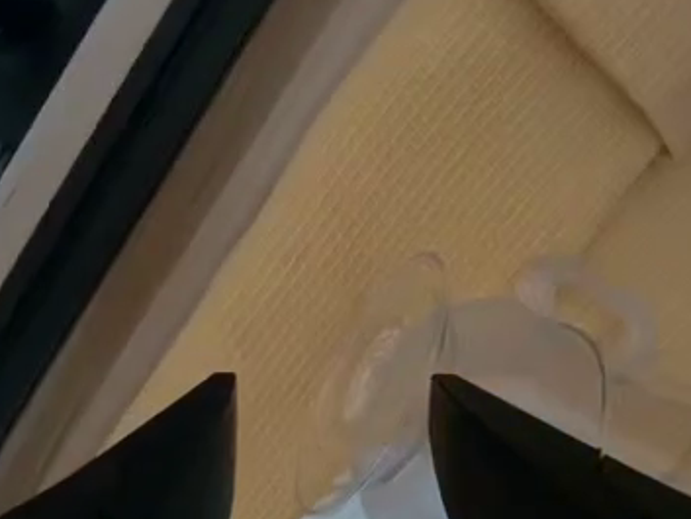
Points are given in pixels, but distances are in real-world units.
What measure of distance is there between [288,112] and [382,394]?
8.4 centimetres

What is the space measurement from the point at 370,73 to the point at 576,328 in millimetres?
93

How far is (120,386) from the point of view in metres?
0.176

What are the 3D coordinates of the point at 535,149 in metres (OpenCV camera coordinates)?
(0.050, -0.029, 0.175)

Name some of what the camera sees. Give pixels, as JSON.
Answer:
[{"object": "clear cup", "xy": [519, 361]}]

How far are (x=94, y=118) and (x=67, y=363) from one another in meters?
0.070

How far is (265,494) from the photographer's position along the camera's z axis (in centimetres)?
17.5

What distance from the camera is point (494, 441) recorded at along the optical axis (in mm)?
82

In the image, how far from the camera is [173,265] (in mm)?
180

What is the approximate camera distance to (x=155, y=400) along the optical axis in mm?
171

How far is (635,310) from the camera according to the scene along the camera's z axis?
0.193 meters

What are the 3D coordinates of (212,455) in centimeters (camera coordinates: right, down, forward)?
(-1.7, 2.5, 7.8)

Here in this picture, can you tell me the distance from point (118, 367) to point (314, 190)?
0.248 feet

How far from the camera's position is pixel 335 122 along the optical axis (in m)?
0.173

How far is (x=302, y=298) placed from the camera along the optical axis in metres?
0.174
